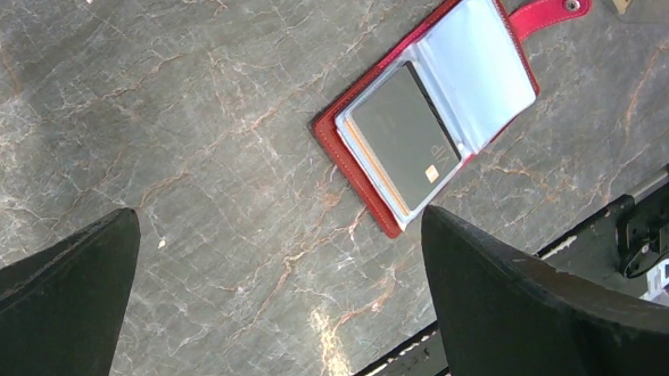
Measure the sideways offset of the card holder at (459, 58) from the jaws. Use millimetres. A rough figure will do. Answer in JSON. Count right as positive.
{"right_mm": 117}

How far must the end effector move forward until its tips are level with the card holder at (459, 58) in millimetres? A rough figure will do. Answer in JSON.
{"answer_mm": 170}

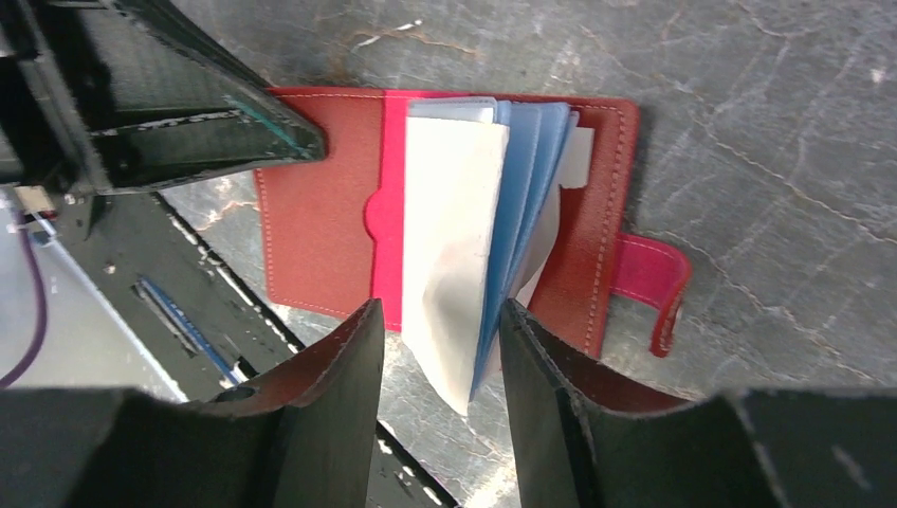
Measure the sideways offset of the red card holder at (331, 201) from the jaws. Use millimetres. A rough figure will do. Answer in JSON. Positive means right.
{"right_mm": -50}

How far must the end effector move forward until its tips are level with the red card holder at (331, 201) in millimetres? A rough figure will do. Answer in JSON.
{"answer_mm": 69}

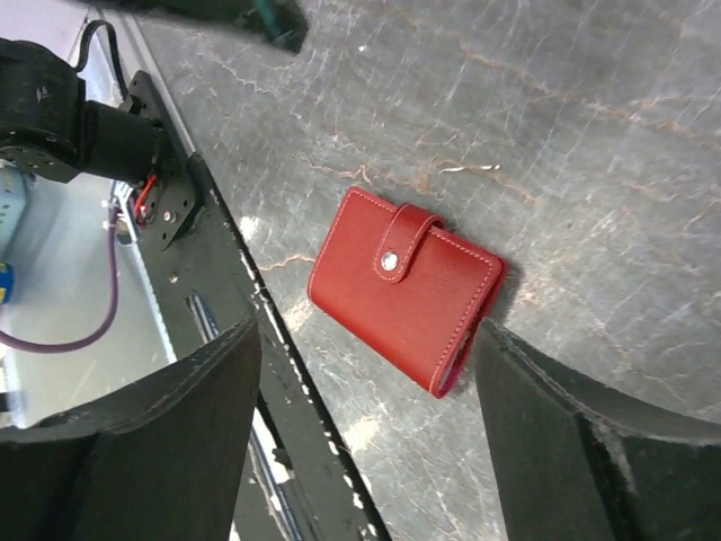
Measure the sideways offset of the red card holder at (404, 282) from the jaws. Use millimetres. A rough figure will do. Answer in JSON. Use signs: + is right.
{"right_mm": 19}

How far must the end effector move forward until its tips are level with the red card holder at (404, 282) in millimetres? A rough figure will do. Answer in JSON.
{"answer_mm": 73}

